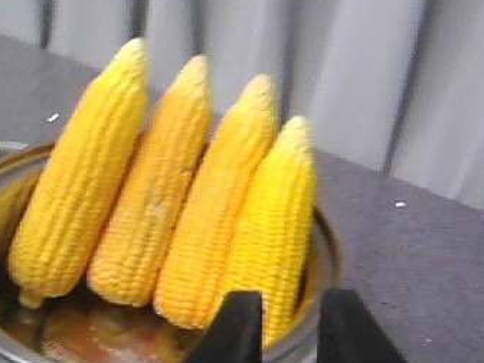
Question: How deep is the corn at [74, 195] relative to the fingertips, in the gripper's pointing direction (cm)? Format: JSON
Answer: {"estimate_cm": 30.9}

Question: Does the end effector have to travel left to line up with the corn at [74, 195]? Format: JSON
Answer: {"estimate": true}

